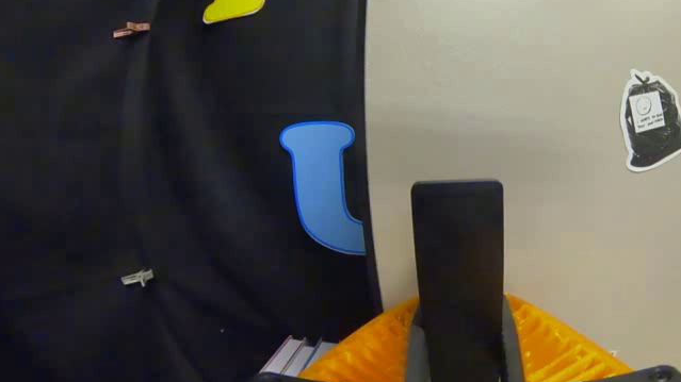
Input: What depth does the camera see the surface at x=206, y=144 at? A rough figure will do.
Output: Approximately 77 cm.
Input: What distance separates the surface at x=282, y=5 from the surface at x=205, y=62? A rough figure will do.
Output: Approximately 24 cm.
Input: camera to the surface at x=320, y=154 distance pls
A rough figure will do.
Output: Approximately 68 cm.
